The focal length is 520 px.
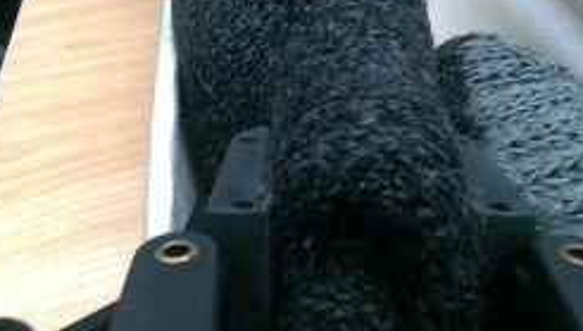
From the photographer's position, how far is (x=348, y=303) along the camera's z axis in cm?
7.0

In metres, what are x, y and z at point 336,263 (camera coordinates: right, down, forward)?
(0.006, 0.014, 0.073)

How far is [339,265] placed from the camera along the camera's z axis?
0.240ft

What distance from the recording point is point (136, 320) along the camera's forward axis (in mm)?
59

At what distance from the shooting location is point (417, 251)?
0.230 feet

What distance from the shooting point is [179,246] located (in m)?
0.073

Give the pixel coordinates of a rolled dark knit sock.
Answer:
(317, 8)

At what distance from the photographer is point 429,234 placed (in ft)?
0.227

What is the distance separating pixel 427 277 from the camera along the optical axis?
70 millimetres

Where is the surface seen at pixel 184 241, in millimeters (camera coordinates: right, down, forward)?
(-15, 11, 73)

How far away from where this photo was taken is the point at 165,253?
72 mm
